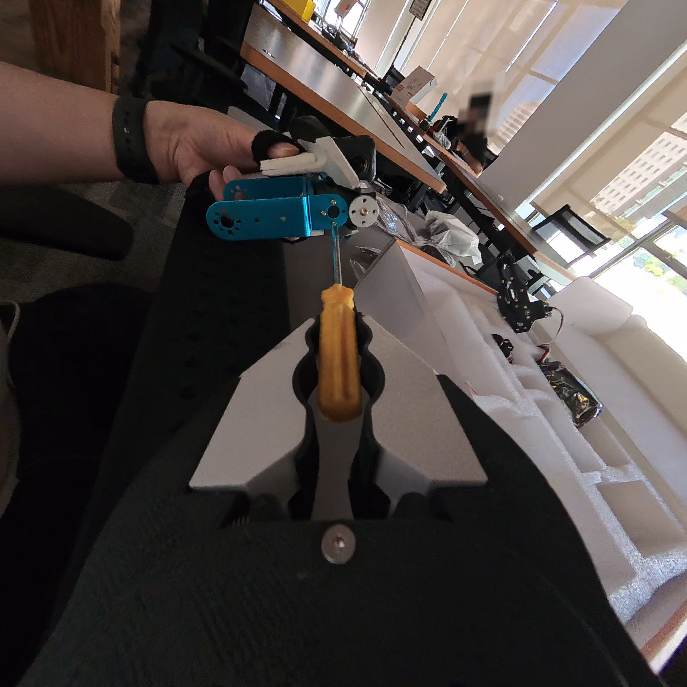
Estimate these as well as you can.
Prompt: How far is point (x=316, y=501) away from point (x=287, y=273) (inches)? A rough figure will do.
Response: 9 in

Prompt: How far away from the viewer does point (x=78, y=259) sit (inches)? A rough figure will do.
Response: 37 in

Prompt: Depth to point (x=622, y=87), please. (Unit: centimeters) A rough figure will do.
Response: 296 cm

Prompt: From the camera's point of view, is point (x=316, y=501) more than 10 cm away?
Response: Yes

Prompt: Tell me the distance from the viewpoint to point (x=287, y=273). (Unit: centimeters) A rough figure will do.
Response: 33 cm

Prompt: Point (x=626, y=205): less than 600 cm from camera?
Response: Yes

